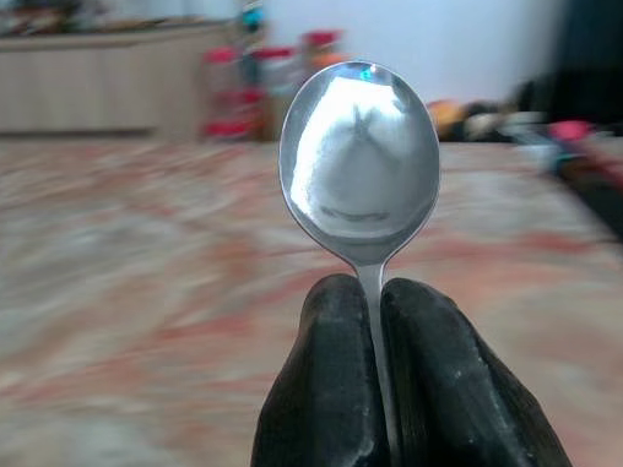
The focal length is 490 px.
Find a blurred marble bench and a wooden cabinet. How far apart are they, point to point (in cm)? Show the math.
Blurred marble bench: pixel (87, 293), depth: about 36.9 cm
Wooden cabinet: pixel (53, 90), depth: about 83.2 cm
Difference across the image: about 43.0 cm
Depth difference = 83.2 - 36.9 = 46.3 cm
Distance = sqrt(difference across the image^2 + depth difference^2) = sqrt(43.0^2 + 46.3^2) = 63.2 cm
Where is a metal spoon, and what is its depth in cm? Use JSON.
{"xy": [358, 158], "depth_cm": 12.3}
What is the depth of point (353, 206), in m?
0.120
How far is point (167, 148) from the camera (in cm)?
76.0
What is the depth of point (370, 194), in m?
0.121
